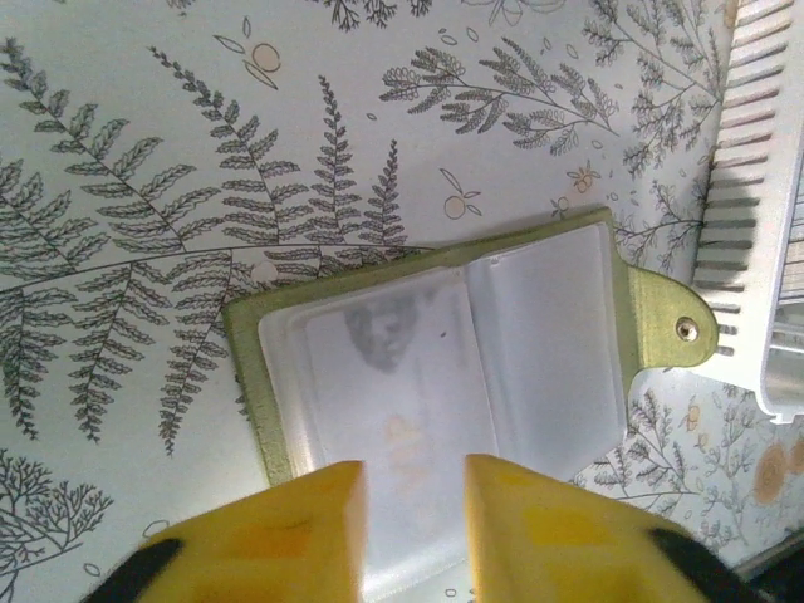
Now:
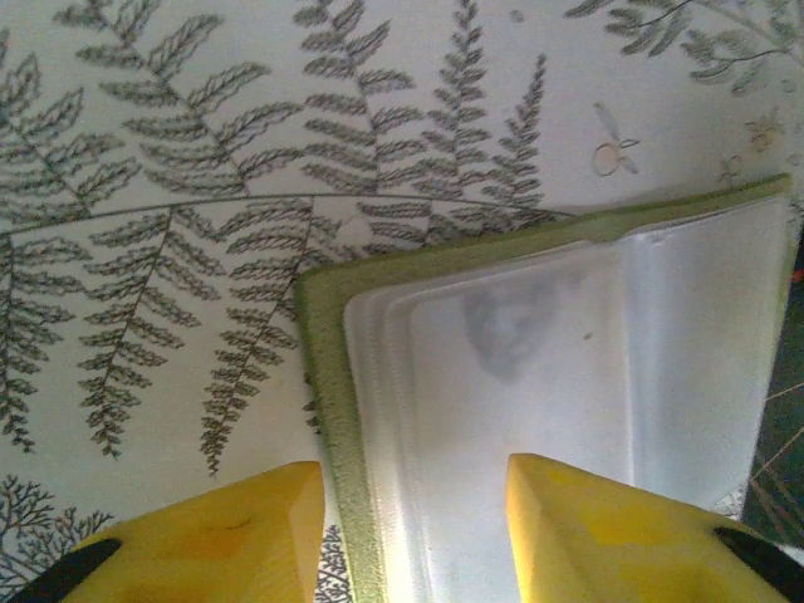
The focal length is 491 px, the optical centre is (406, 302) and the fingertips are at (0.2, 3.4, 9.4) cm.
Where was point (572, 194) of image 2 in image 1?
[430, 233]
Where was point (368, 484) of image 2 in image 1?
[289, 456]
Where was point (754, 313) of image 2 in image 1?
[594, 313]
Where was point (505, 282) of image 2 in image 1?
[376, 298]
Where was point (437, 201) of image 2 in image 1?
[324, 246]
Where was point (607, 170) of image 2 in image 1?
[457, 214]
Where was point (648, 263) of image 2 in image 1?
[490, 279]
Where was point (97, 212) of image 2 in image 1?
[80, 269]
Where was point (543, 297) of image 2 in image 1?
[406, 308]
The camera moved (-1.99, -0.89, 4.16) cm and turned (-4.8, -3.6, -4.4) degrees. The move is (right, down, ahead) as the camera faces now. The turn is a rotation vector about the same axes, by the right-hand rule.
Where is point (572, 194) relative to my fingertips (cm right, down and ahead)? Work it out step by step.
Match in image 1: (430, 233)
Lens distortion: small
With the camera's turn undone = (430, 233) rotated by (4.8, 3.6, 4.4) degrees = (469, 193)
Parallax in x = 469 − 572 = -103 px
Pixels from centre = 469 − 406 = 63 px
Depth = (focal length × move right − pixels from centre × move ahead) ÷ parallax = (491 × (-1.99) − 63 × 4.16) ÷ (-103) = (-977.09 − 262.08) ÷ (-103) = -1239.17 ÷ (-103) = 12.0 cm
Right of the camera = (x − centre x) × depth ÷ focal length = (572 − 406) × 12.0 ÷ 491 = 4.1 cm
Down from the camera = (y − centre y) × depth ÷ focal length = (194 − 302) × 12.0 ÷ 491 = -2.6 cm
Offset = (right, down, depth) − fingertips = (4.1, -2.6, 12.0) − (0.2, 3.4, 9.4) = (3.9, -6.0, 2.6) cm
Would closing now pinch that exact spot? no
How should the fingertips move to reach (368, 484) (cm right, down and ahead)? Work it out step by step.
Match in image 1: (289, 456)
Lens distortion: small
With the camera's turn undone = (289, 456) rotated by (4.8, 3.6, 4.4) degrees = (314, 402)
Parallax in y = 402 − 484 = -82 px
Pixels from centre = 402 − 302 = 100 px
Depth = (focal length × move down − pixels from centre × move ahead) ÷ parallax = (491 × (-0.89) − 100 × 4.16) ÷ (-82) = (-436.99 − 416) ÷ (-82) = -852.99 ÷ (-82) = 10.4 cm
Right of the camera = (x − centre x) × depth ÷ focal length = (368 − 406) × 10.4 ÷ 491 = -0.8 cm
Down from the camera = (y − centre y) × depth ÷ focal length = (484 − 302) × 10.4 ÷ 491 = 3.9 cm
Offset = (right, down, depth) − fingertips = (-0.8, 3.9, 10.4) − (0.2, 3.4, 9.4) = (-1.0, 0.5, 1.0) cm
Would closing now pinch that exact spot? maybe
